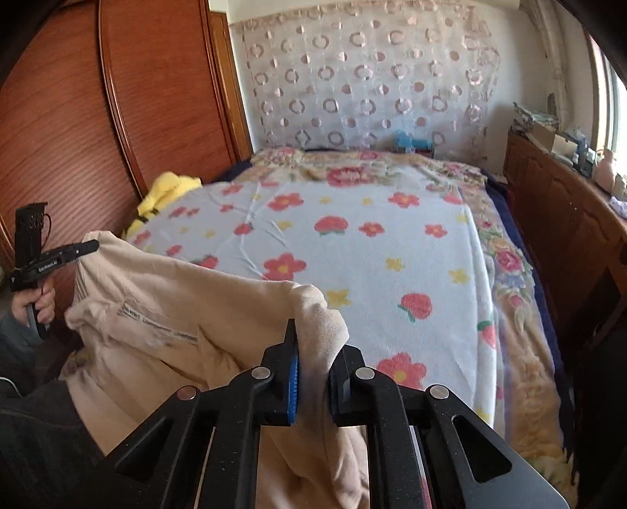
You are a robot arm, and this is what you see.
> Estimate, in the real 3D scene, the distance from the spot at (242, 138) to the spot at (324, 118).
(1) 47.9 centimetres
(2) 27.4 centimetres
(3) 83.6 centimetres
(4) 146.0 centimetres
3
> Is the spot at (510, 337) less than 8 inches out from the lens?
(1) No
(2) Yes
1
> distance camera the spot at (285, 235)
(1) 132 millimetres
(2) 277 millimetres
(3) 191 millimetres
2
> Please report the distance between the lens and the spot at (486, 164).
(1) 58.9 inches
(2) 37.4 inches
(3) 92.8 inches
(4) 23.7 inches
1
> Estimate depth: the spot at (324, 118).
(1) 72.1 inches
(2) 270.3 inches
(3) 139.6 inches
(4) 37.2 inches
1
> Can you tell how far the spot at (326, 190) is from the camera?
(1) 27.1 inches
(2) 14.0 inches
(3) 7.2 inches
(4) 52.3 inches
2
